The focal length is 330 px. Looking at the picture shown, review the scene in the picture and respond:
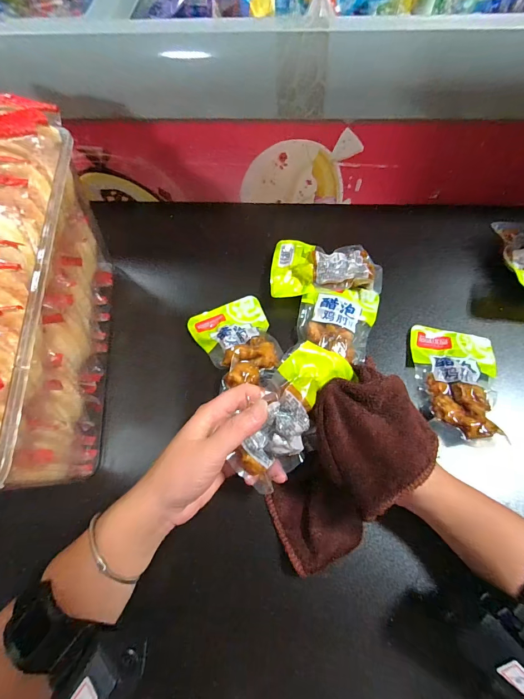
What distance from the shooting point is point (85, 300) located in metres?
0.330

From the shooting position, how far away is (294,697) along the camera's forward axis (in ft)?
0.989

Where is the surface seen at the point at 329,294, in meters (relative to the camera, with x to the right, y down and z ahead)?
(0.073, -0.060, 0.359)

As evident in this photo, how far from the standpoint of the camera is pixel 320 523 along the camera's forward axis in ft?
0.878

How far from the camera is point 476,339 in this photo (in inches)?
13.74

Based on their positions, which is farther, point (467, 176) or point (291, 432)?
point (467, 176)

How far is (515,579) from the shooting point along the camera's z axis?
0.703 feet

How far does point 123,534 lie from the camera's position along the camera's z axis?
0.740 feet

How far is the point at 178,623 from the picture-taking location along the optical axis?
345 millimetres

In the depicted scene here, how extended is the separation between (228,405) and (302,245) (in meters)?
0.217

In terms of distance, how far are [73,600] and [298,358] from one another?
219 millimetres

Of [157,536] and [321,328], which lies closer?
[157,536]

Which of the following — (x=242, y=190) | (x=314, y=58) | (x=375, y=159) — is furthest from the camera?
(x=242, y=190)

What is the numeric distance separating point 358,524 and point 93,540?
0.196 metres

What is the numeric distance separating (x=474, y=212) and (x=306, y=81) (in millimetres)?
284

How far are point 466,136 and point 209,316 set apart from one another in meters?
0.349

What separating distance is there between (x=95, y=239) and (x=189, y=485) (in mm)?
289

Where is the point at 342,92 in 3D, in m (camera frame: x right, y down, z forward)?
(0.077, -0.245, 0.315)

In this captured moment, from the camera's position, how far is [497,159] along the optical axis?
379 mm

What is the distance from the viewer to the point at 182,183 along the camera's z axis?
43.0 centimetres

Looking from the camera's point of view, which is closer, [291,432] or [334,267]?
[291,432]

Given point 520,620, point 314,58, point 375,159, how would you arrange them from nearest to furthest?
point 520,620, point 314,58, point 375,159

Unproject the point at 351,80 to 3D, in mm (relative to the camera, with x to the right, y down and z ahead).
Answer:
(84, -252, 311)
